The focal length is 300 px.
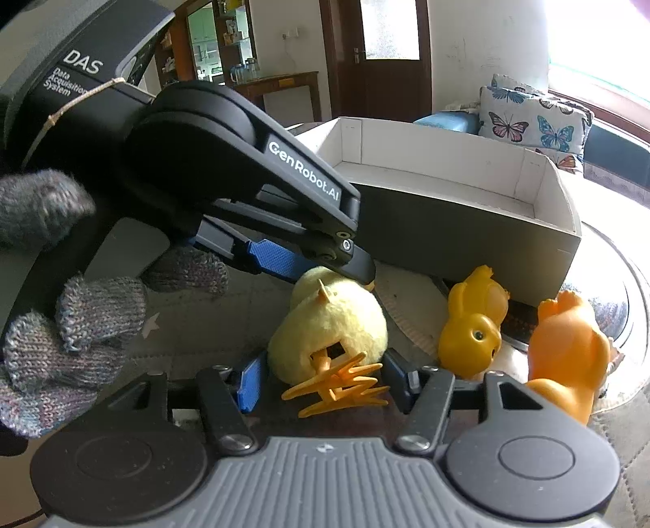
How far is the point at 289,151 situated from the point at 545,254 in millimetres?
185

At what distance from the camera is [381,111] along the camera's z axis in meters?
2.048

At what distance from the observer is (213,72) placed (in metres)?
3.326

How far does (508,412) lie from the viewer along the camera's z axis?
6.2 cm

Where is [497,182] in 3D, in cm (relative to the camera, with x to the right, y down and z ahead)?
(21.2, -12.8, 31.8)

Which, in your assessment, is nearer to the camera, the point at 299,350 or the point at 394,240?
the point at 299,350

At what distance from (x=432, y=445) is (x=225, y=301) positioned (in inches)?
8.36

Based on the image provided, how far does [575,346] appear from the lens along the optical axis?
11.3 centimetres

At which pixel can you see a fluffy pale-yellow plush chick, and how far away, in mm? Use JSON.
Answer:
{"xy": [333, 325], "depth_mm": 128}

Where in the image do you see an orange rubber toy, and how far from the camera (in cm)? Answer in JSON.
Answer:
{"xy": [569, 349], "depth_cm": 11.4}

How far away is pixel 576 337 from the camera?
11.3cm

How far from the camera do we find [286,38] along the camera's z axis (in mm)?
1914

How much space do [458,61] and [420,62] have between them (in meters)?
0.325

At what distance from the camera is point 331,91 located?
2043 mm

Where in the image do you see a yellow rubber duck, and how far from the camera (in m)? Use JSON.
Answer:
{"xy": [473, 321], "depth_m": 0.163}

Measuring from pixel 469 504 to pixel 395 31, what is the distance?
8.618 ft

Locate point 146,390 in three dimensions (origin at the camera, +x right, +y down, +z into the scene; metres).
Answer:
(-0.055, 0.032, 0.076)

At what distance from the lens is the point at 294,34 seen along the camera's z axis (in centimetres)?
185.3

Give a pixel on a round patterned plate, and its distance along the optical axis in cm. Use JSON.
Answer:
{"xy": [410, 321], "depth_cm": 20.7}

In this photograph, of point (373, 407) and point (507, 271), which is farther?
point (507, 271)

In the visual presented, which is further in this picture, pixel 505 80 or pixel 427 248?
pixel 505 80
